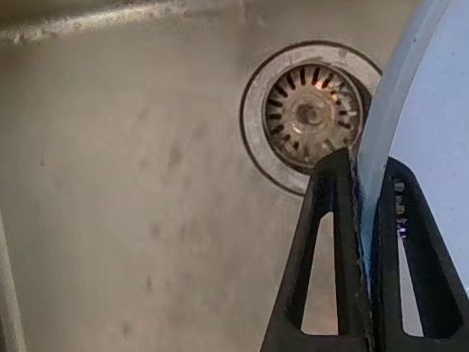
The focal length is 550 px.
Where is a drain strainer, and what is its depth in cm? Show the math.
Pixel: (306, 95)
Endpoints: (280, 184), (325, 43)
Apparent span = sqrt((325 - 280)**2 + (184 - 43)**2) = 148 px
Physical span ~ 11.5 cm
Distance from the camera = focal length * physical span / apparent span = 550 * 11.5 / 148 = 42.7 cm
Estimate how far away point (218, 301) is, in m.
0.378
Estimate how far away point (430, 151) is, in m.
0.150
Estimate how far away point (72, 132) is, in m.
0.381
